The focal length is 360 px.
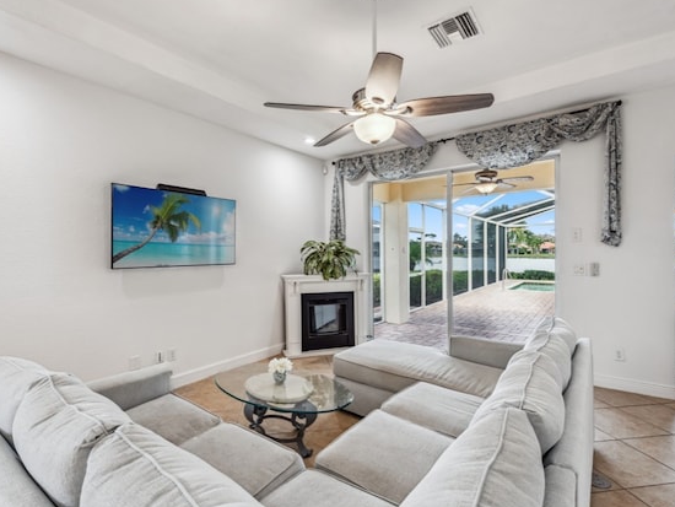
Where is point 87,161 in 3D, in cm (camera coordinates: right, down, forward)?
(-200, -74, 289)

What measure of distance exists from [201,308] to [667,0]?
14.2 feet

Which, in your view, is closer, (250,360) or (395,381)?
(395,381)

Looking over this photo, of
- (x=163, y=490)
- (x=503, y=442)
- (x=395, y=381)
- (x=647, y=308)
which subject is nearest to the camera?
(x=163, y=490)

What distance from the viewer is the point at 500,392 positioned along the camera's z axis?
1.30 meters

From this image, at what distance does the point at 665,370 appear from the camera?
3.12m

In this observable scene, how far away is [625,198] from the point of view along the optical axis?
324 cm

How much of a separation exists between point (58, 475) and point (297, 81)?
3.17 metres

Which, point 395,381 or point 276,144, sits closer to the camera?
point 395,381

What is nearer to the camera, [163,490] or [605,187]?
[163,490]

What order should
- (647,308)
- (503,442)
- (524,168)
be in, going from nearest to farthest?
(503,442) → (647,308) → (524,168)

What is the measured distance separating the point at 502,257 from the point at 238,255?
10.4ft

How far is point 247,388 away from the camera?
228cm

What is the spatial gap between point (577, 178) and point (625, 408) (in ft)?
6.69

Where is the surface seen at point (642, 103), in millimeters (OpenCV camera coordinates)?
(2671, -1313, 3134)

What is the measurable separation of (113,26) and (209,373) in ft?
10.1

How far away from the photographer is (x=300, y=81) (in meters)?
3.25

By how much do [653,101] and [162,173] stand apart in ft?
14.5

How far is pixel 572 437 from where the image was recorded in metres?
1.15

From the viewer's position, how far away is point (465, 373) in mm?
2468

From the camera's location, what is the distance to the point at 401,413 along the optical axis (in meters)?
1.96

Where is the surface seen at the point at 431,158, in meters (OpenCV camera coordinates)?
(1.14, -1.15, 4.35)

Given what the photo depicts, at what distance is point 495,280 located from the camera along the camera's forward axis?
14.9 feet
